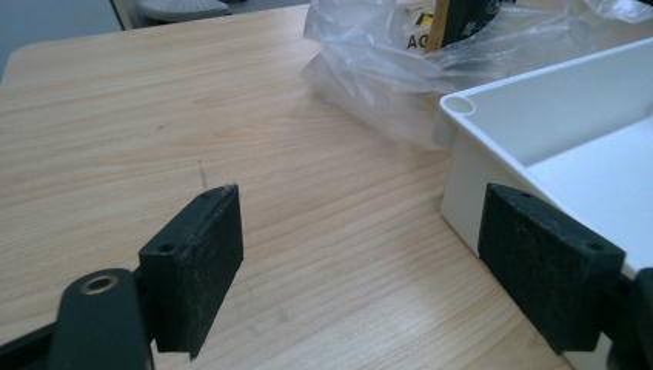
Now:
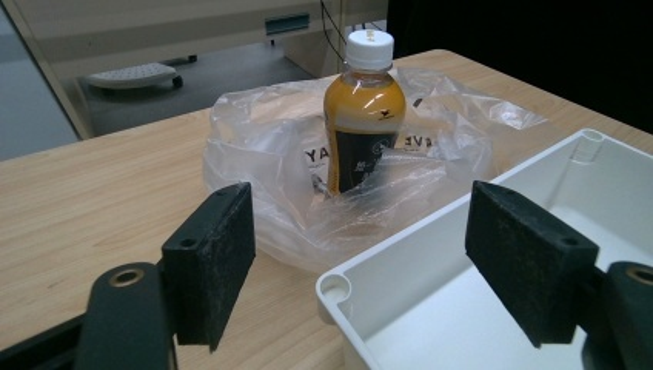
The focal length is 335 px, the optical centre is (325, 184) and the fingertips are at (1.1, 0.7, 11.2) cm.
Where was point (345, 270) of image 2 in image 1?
[468, 95]
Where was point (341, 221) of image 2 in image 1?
[458, 57]
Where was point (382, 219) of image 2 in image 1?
[503, 59]
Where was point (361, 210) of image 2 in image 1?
[477, 51]
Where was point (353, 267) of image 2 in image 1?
[476, 93]
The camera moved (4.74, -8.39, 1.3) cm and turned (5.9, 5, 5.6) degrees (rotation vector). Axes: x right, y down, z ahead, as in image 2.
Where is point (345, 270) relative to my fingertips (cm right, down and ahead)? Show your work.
Same point in image 1: (468, 95)
Lens distortion: small
Without the rotation = (468, 95) rotated by (-5.9, -5, -5.6) degrees = (425, 122)
Disparity in y = 122 - 270 = -148 px
Pixels from centre = 122 - 184 = -62 px
Depth = (focal length · move down - pixels from centre · move ahead) / disparity = (335 · (-8.39) - (-62) · 1.3) / (-148) = (-2810.65 - (-80.6)) / (-148) = -2730.05 / (-148) = 18.4 cm
Right of the camera = (x - centre x) · depth / focal length = (345 - 325) · 18.4 / 335 = 1.1 cm
Down from the camera = (y - centre y) · depth / focal length = (270 - 184) · 18.4 / 335 = 4.7 cm
From the fingertips = (right, down, depth) - fingertips = (1.1, 4.7, 18.4) - (1.1, 0.7, 11.2) = (0.0, 4.0, 7.2) cm
Between the fingers? no
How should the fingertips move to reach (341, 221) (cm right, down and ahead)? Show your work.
Same point in image 1: (458, 57)
Lens distortion: small
Without the rotation = (458, 57) rotated by (-5.9, -5, -5.6) degrees = (411, 88)
Disparity in y = 88 - 221 = -133 px
Pixels from centre = 88 - 184 = -96 px
Depth = (focal length · move down - pixels from centre · move ahead) / disparity = (335 · (-8.39) - (-96) · 1.3) / (-133) = (-2810.65 - (-124.8)) / (-133) = -2685.85 / (-133) = 20.2 cm
Right of the camera = (x - centre x) · depth / focal length = (341 - 325) · 20.2 / 335 = 1.0 cm
Down from the camera = (y - centre y) · depth / focal length = (221 - 184) · 20.2 / 335 = 2.2 cm
From the fingertips = (right, down, depth) - fingertips = (1.0, 2.2, 20.2) - (1.1, 0.7, 11.2) = (-0.1, 1.5, 9.0) cm
Between the fingers? no
